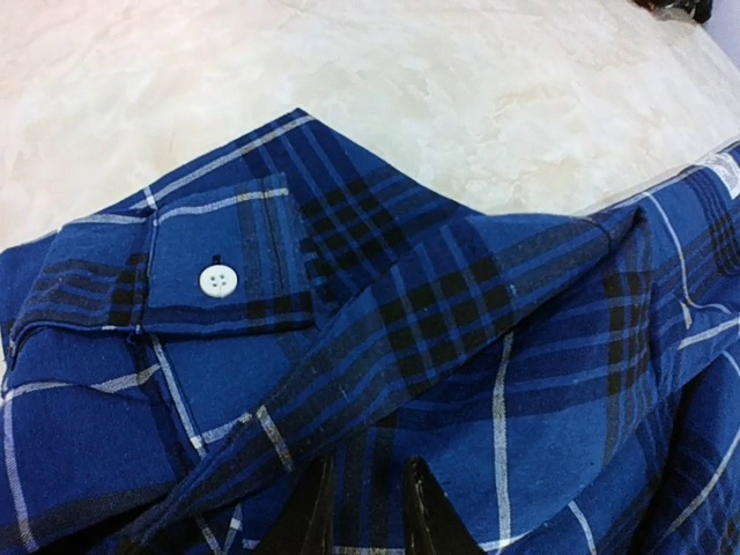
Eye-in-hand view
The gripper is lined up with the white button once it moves 4.8 cm to the left and 3.3 cm up.
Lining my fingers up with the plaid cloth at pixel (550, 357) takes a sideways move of 5.4 cm to the right.
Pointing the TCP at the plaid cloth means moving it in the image up.
